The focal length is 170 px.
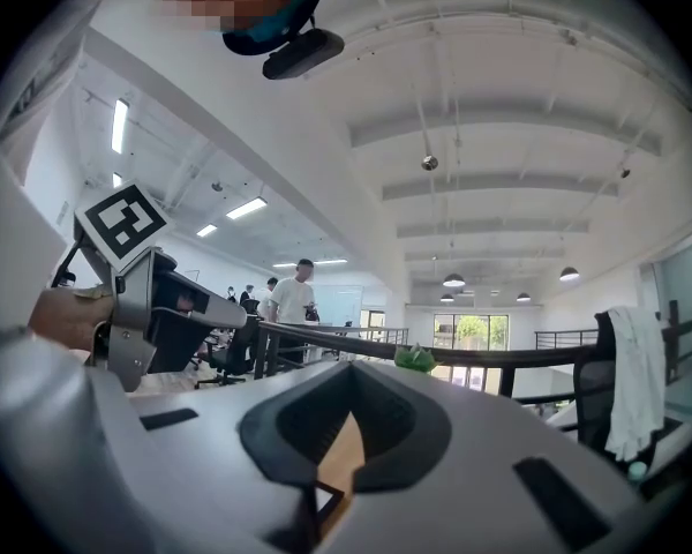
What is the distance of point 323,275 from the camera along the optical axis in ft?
20.185

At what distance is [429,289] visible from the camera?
218.81 inches

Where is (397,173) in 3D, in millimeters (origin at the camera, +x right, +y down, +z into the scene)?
(916, -1864, 2799)

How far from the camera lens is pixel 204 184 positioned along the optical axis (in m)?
2.983

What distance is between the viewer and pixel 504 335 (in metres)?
4.014

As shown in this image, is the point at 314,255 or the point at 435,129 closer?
the point at 435,129

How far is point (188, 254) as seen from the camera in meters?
4.016

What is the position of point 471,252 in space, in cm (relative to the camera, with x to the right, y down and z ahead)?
(356.5, -71.3, 429.6)

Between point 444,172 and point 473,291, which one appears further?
point 473,291

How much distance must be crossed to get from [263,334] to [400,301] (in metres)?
4.646

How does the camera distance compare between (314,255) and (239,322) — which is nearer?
(239,322)

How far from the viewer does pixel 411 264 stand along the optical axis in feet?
17.732

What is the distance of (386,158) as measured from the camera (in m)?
2.487

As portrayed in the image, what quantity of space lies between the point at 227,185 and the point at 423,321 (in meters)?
6.416

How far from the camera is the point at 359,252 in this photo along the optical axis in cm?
264.0

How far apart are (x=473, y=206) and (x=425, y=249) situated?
6.368 ft

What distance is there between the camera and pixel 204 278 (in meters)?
4.380

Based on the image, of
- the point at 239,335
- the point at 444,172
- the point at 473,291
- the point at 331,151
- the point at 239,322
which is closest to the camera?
the point at 239,322

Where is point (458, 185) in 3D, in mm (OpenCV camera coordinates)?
(2014, -1658, 2589)

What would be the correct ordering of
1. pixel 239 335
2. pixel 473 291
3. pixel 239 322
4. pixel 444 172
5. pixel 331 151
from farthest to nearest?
pixel 473 291 → pixel 444 172 → pixel 331 151 → pixel 239 335 → pixel 239 322

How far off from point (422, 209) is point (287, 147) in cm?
313.9

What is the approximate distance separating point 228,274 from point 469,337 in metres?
7.761

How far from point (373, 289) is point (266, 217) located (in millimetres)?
3750
